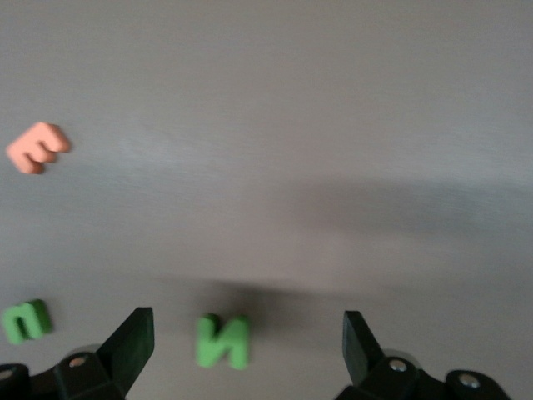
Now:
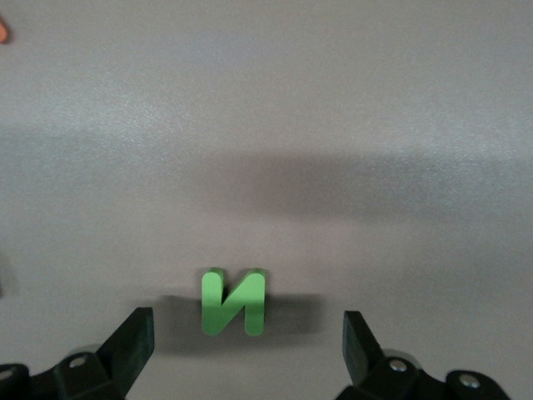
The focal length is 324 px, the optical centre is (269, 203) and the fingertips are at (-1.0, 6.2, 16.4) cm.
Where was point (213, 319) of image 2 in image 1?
[207, 355]
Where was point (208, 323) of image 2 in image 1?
[203, 358]
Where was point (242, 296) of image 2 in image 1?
[231, 338]
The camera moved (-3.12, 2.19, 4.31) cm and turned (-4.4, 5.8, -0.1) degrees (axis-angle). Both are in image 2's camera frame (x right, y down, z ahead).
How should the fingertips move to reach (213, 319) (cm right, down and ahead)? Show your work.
Match in image 1: (207, 355)
Lens distortion: small
Corrected for the turn = (207, 355) rotated by (4.4, -5.8, 0.1) degrees = (175, 329)
Disparity in x = 175 − 213 = -38 px
Pixels from centre = 175 − 269 = -94 px
Depth = (focal length × move right − pixels from centre × move ahead) / disparity = (324 × (-3.12) − (-94) × 4.31) / (-38) = (-1010.88 − (-405.14)) / (-38) = -605.74 / (-38) = 15.9 cm
Right of the camera = (x − centre x) × depth / focal length = (213 − 269) × 15.9 / 324 = -2.7 cm
Down from the camera = (y − centre y) × depth / focal length = (319 − 203) × 15.9 / 324 = 5.7 cm
Offset = (right, down, depth) − fingertips = (-2.7, 5.7, 15.9) − (-1.0, 6.2, 16.4) = (-1.7, -0.5, -0.5) cm
Between the fingers? yes
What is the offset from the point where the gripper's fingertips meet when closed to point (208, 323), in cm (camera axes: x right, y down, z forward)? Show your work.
Match in image 1: (203, 358)
Lens distortion: small
Corrected for the turn = (203, 358) rotated by (4.4, -5.8, 0.1) degrees = (171, 332)
Disparity in x = 171 − 208 = -37 px
Pixels from centre = 171 − 269 = -98 px
Depth = (focal length × move right − pixels from centre × move ahead) / disparity = (324 × (-3.12) − (-98) × 4.31) / (-37) = (-1010.88 − (-422.38)) / (-37) = -588.5 / (-37) = 15.9 cm
Right of the camera = (x − centre x) × depth / focal length = (208 − 269) × 15.9 / 324 = -3.0 cm
Down from the camera = (y − centre y) × depth / focal length = (323 − 203) × 15.9 / 324 = 5.9 cm
Offset = (right, down, depth) − fingertips = (-3.0, 5.9, 15.9) − (-1.0, 6.2, 16.4) = (-2.0, -0.3, -0.5) cm
Between the fingers? yes
